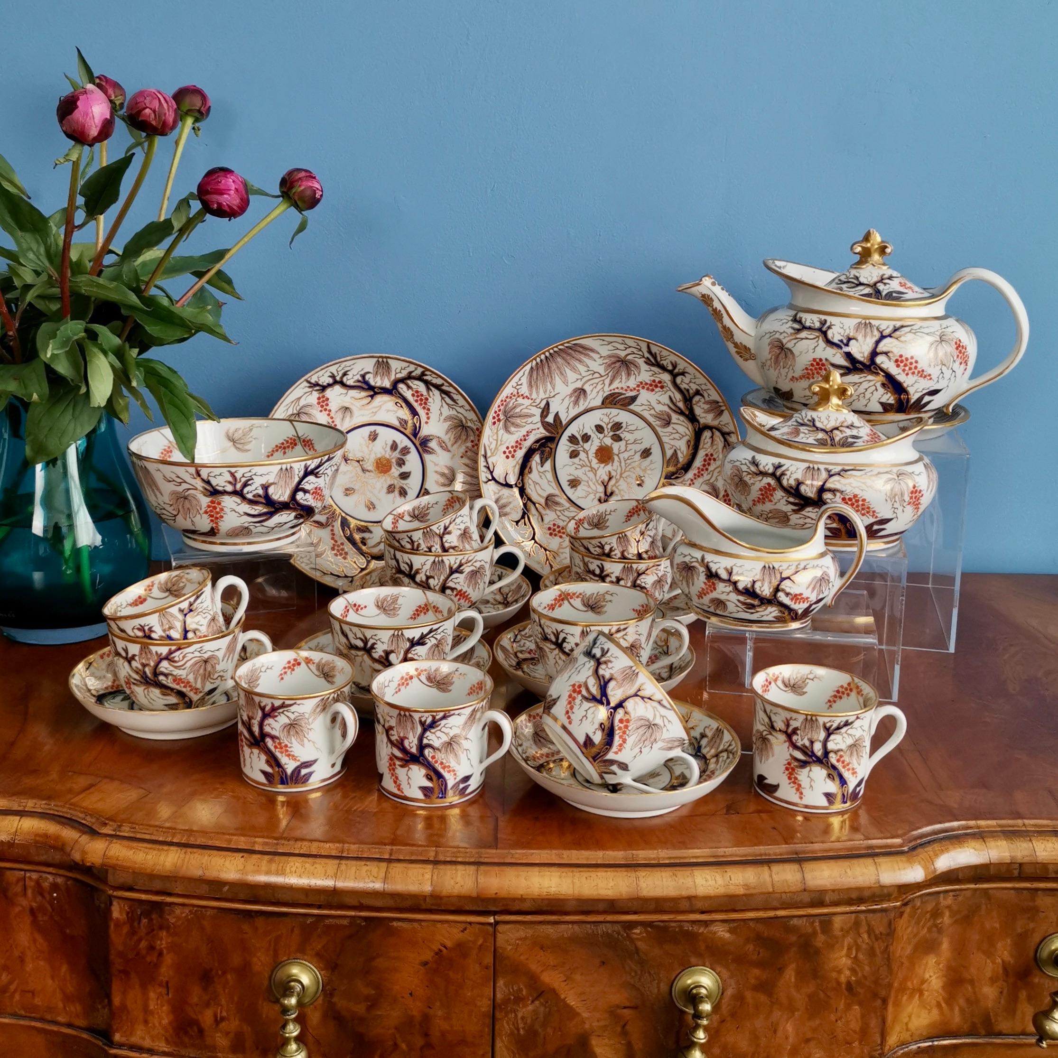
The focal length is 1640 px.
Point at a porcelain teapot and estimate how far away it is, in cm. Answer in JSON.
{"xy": [862, 333], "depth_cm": 118.4}
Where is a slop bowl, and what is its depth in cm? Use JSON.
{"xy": [238, 479], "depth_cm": 119.5}
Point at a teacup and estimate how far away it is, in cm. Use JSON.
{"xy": [614, 716], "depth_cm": 105.9}
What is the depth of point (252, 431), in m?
1.35
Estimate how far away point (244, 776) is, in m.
1.11
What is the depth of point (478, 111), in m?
1.38
